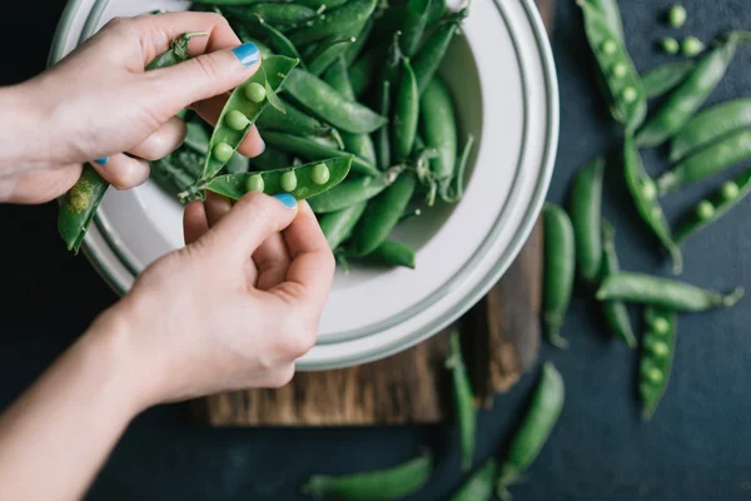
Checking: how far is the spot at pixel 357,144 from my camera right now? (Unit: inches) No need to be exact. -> approx. 23 in
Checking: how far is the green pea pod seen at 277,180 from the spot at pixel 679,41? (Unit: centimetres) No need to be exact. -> approx. 29 cm
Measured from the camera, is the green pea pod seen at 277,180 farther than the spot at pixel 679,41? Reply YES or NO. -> NO
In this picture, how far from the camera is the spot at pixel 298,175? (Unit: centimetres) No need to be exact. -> approx. 54 cm
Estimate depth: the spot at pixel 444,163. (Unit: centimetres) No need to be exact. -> approx. 58 cm
